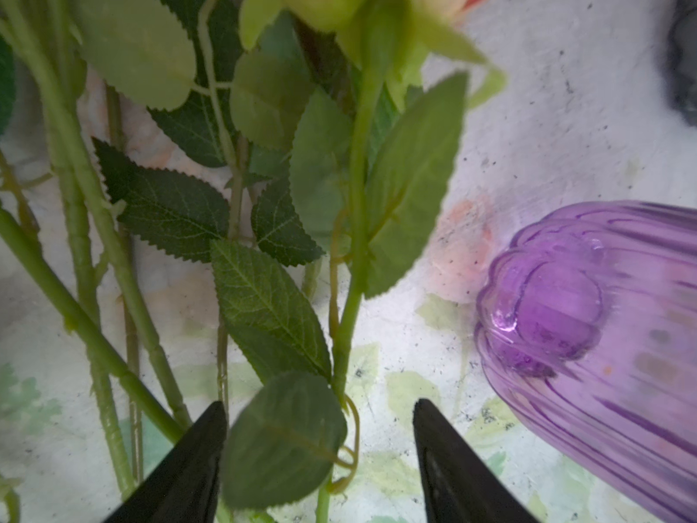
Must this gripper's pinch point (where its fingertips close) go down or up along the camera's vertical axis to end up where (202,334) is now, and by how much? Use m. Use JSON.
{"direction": "up", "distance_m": 0.019}

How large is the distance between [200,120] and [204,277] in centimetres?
5.6

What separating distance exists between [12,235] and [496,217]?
0.182 meters

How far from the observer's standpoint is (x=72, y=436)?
11.3 centimetres

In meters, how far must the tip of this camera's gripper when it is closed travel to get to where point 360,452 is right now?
0.076

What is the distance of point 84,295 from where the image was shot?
8.5 cm

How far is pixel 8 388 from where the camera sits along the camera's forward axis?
103mm

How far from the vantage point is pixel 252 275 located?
3.80 inches

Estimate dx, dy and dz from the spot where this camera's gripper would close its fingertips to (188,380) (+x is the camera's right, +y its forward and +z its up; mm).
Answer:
(-61, 26, 0)

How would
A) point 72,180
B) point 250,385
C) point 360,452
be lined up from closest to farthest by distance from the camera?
point 72,180 < point 250,385 < point 360,452

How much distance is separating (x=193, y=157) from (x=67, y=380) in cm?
9.7

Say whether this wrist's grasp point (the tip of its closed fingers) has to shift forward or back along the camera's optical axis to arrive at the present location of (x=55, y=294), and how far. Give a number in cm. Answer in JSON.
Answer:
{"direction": "back", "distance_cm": 2.0}

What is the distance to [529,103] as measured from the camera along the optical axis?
0.474 ft

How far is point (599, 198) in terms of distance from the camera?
0.167m

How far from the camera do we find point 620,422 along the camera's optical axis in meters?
0.104

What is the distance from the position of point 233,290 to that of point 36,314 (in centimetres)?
7.7

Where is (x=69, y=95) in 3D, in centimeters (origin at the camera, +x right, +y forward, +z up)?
(-7.6, 7.2, 4.2)

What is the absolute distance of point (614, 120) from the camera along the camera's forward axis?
160 millimetres

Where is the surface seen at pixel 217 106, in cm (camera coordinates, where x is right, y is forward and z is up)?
(-4.1, 8.6, 4.5)

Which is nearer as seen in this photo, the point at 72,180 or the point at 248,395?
the point at 72,180

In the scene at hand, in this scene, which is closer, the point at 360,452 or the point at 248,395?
the point at 248,395

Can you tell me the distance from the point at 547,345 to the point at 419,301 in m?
0.051

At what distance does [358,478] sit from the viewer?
15.9cm

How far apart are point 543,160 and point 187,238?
16.7 centimetres

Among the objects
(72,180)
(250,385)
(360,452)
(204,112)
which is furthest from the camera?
(360,452)

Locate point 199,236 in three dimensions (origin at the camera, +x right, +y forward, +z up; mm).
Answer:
(-56, 105, 9)

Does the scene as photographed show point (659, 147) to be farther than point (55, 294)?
Yes
